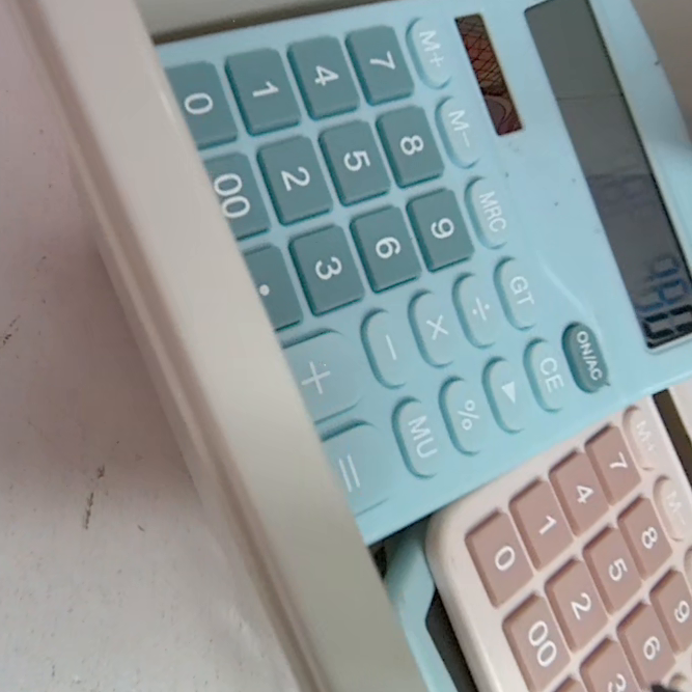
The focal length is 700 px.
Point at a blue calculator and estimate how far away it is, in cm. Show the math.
Location: (455, 172)
Edge pixels: (381, 2), (570, 435)
Span in pixels = √((570 − 381)² + (435 − 2)²) = 472 px
Physical span ≈ 11.7 cm
Distance from the camera = focal length × physical span / span in pixels = 700 × 11.7 / 472 = 17.4 cm
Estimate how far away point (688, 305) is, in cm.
20.0
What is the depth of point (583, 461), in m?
0.19
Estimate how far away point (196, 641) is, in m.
0.22
